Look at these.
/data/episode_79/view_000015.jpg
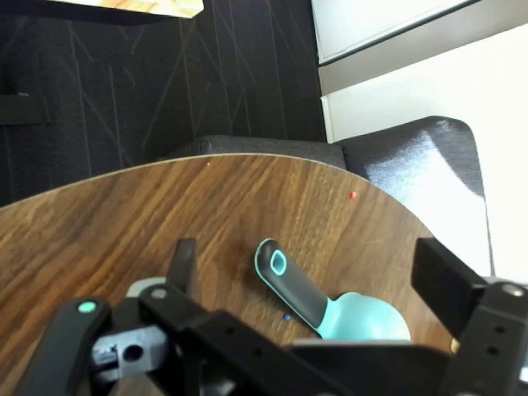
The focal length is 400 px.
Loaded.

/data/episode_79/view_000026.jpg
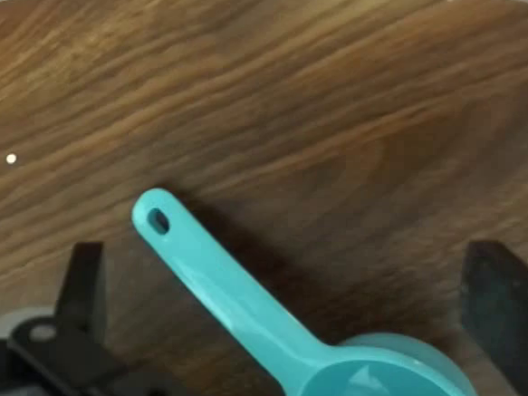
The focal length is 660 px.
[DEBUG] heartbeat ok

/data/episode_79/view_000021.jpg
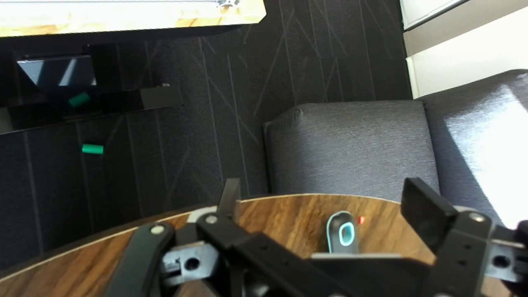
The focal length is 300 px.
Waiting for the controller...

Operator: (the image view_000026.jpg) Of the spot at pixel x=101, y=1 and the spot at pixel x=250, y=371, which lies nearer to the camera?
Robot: the spot at pixel x=101, y=1
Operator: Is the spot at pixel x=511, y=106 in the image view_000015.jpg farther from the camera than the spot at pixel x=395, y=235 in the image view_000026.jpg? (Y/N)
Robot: Y
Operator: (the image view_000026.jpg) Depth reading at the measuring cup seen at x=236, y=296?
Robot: 22.4 cm
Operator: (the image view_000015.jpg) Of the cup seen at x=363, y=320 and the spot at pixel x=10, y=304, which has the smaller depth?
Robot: the spot at pixel x=10, y=304
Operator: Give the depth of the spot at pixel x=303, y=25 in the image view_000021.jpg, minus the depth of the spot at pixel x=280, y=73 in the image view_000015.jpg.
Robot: -36.9 cm
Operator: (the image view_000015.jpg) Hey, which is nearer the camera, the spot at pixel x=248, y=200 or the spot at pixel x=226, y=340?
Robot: the spot at pixel x=226, y=340
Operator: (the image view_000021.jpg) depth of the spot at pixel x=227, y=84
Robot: 125.3 cm
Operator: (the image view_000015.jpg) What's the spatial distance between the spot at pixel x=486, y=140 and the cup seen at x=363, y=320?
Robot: 153.8 cm
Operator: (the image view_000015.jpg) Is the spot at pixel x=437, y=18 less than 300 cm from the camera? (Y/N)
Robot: Y
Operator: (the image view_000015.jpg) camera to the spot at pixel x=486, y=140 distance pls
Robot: 156.2 cm
